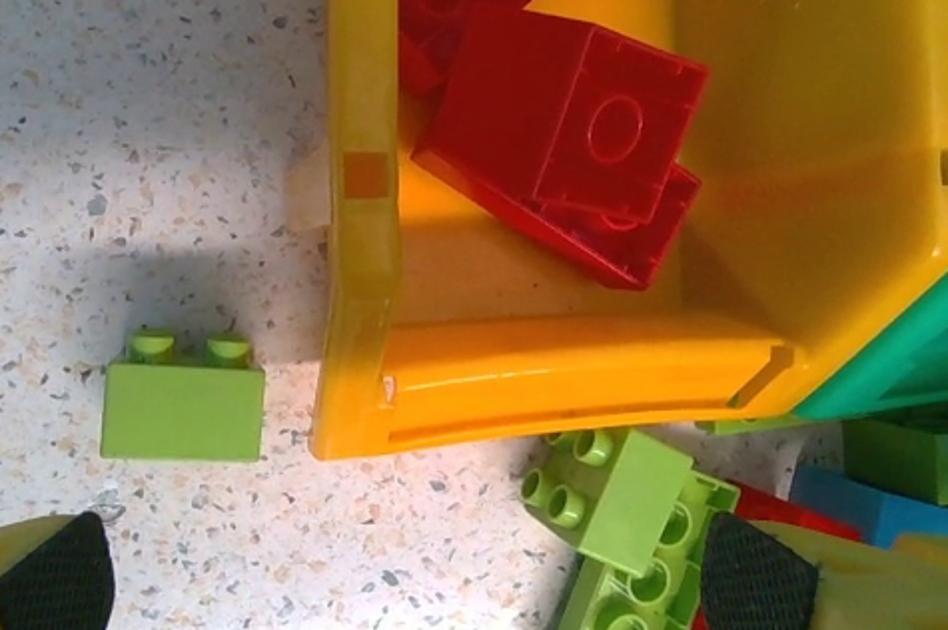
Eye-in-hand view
Query: What is the projected distance from the fingertips to the lego bricks at pixel (557, 136) along the approach direction?
Result: 6.7 cm
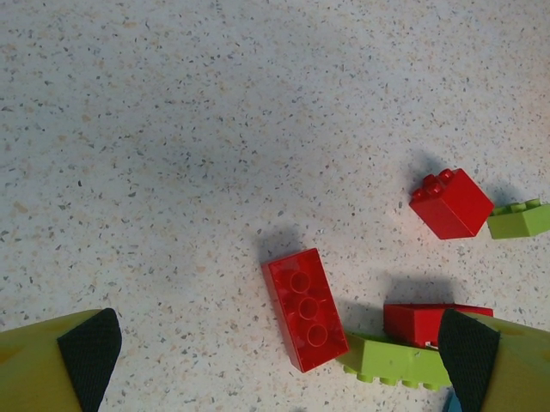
Query: What is the projected distance from the fingertips to the long red brick at pixel (307, 307) along the approach direction?
Result: 8.1 cm
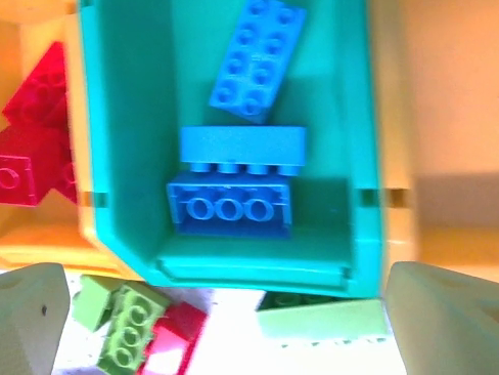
Query: What is the projected distance from the fingertips to the green bin at pixel (127, 37) along the approach direction?
Result: 12.8 cm
